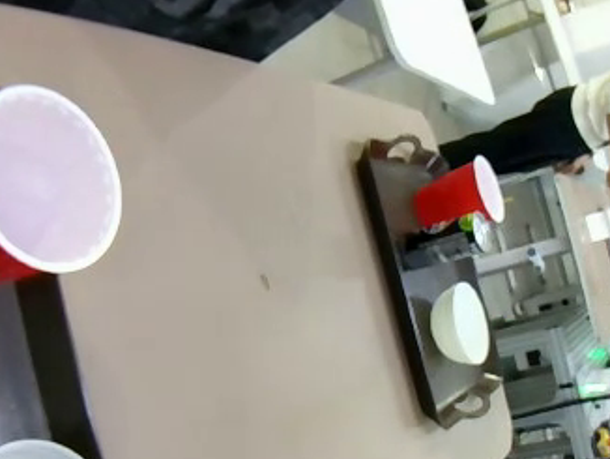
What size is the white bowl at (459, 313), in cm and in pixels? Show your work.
Real size: about 10.3 cm
Opposite edges: (453, 284), (465, 362)
Size in the image = sqrt((465 - 453)^2 + (362 - 284)^2) = 79 px
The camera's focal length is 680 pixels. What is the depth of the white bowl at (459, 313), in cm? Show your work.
Depth = focal length * real size / size in the image = 680 * 10.3 / 79 = 88.7 cm
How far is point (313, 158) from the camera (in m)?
0.777
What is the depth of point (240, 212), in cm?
63.2
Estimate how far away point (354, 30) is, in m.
3.090
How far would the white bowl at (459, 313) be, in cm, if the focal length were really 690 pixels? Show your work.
Depth = focal length * real size / size in the image = 690 * 10.3 / 79 = 90.0 cm
